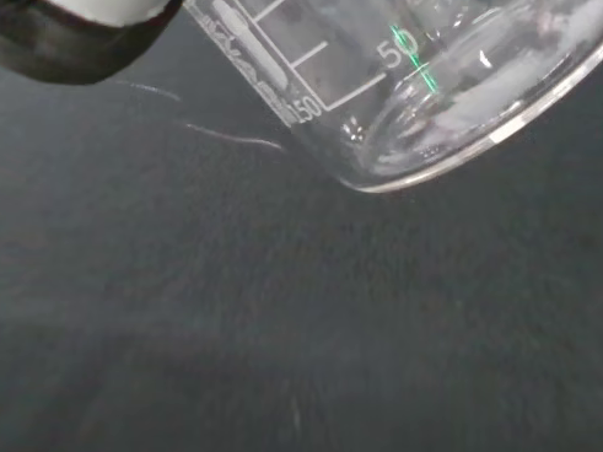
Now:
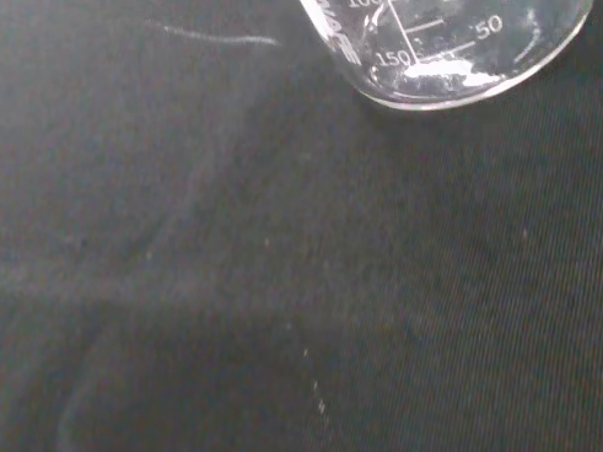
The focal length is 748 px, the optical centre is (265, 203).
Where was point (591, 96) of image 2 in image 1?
[515, 208]
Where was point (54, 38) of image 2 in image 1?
[88, 123]
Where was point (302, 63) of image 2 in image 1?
[301, 164]
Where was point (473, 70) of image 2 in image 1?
moved
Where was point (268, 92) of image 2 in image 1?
[272, 183]
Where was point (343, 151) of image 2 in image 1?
[329, 231]
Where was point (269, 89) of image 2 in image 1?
[273, 180]
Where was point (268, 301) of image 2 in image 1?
[262, 337]
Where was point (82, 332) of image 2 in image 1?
[103, 354]
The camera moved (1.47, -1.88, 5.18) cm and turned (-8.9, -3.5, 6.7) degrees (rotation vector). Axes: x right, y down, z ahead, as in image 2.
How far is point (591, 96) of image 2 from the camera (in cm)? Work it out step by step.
Match in image 1: (515, 208)
Lens distortion: small
Without the rotation = (515, 208) rotated by (8.9, 3.5, -6.7) degrees = (563, 57)
Shift in y = 57 - 96 = -39 px
Pixels from centre = 57 - 203 = -146 px
Depth = (focal length × move down - pixels from centre × move ahead) / shift = (748 × (-1.88) - (-146) × 5.18) / (-39) = (-1406.24 - (-756.28)) / (-39) = -649.96 / (-39) = 16.7 cm
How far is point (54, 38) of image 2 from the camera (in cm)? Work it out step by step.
Match in image 1: (88, 123)
Lens distortion: small
Without the rotation = (88, 123) rotated by (8.9, 3.5, -6.7) degrees = (116, 24)
Shift in x = 116 - 54 = 62 px
Pixels from centre = 116 - 265 = -149 px
Depth = (focal length × move right - pixels from centre × move ahead) / shift = (748 × 1.47 - (-149) × 5.18) / 62 = (1099.56 - (-771.82)) / 62 = 1871.38 / 62 = 30.2 cm
